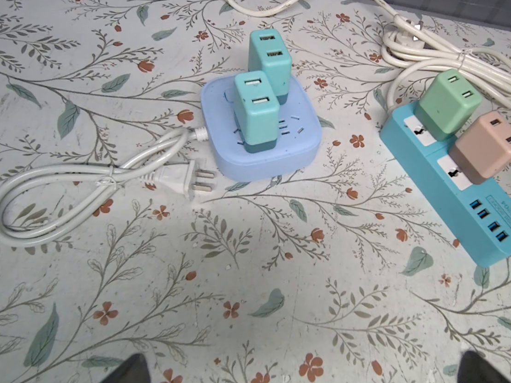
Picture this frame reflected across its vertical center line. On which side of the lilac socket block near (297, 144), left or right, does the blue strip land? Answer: Left
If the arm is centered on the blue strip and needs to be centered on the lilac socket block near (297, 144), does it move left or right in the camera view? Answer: Left
